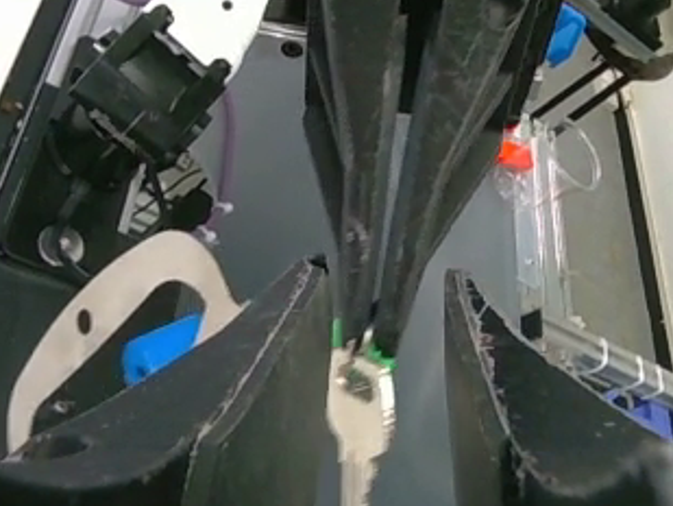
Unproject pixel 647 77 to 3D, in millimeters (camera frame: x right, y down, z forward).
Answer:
(655, -368, 1730)

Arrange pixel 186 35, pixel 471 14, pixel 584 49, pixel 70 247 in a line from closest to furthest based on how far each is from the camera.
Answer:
pixel 471 14, pixel 186 35, pixel 70 247, pixel 584 49

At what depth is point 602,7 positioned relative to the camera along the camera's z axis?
4.499ft

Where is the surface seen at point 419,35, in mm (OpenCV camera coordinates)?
(19, -50, 193)

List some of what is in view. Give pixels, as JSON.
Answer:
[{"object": "tiny silver round-headed key", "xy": [356, 491]}]

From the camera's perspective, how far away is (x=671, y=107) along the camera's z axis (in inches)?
110.78

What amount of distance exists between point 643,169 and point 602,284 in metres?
0.55

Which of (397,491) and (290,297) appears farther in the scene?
(397,491)

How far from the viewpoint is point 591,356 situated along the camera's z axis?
88.0 cm

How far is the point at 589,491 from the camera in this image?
0.04m

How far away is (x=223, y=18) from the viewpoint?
0.51m

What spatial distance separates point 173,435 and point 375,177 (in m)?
0.11

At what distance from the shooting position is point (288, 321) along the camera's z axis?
4.52 inches

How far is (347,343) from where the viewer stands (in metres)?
0.19

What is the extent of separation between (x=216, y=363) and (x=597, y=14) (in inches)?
54.08

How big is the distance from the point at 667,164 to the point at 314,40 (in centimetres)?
278.3

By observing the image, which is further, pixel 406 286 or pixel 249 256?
pixel 249 256

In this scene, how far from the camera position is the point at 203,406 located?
3.48 inches
